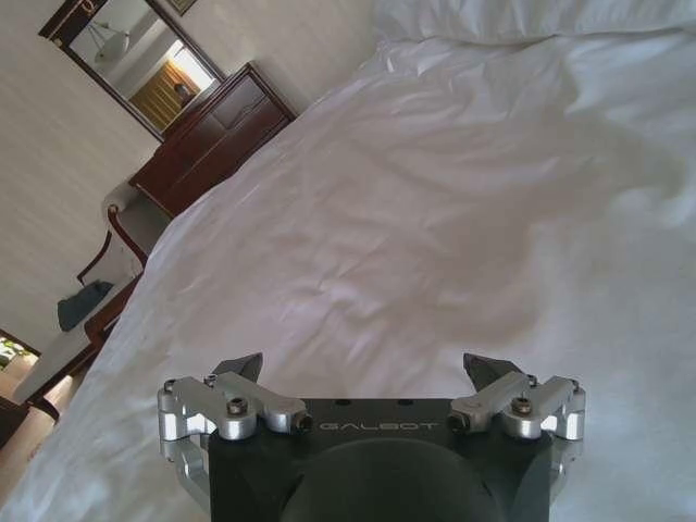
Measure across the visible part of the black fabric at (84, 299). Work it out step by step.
Actual size ≈ 48.0 cm
Opposite edges: (58, 320), (107, 282)
Size in pixels = √((107 − 58)² + (320 − 282)²) = 62 px
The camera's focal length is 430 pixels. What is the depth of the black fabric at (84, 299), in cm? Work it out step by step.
Distance = focal length × actual size / size in pixels = 430 × 48.0 / 62 = 332.9 cm
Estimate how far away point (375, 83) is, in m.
0.948
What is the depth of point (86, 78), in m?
3.002
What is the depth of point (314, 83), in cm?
320.6
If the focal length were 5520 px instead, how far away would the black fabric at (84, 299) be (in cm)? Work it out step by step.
Distance = focal length × actual size / size in pixels = 5520 × 48.0 / 62 = 4273.5 cm
